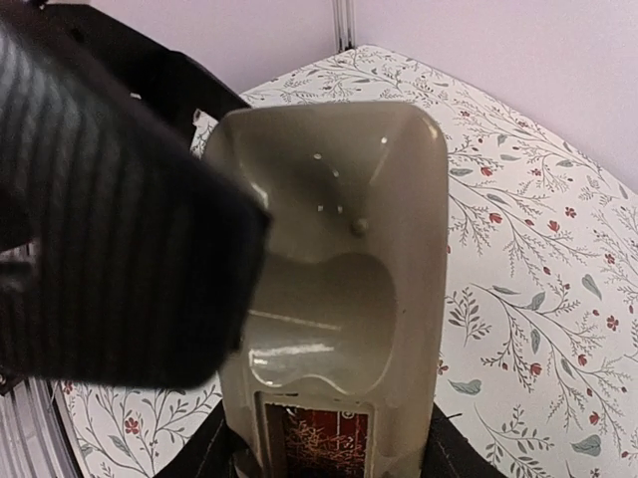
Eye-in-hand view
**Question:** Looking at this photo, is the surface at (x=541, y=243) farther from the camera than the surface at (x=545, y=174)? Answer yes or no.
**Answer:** no

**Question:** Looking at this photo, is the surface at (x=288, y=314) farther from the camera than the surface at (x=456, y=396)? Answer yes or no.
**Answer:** no

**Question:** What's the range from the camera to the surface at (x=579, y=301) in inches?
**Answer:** 10.4

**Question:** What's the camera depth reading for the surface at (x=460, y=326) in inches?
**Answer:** 10.5

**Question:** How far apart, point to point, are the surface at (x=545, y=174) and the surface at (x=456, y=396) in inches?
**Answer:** 12.0

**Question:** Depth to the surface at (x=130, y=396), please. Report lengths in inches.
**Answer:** 9.9

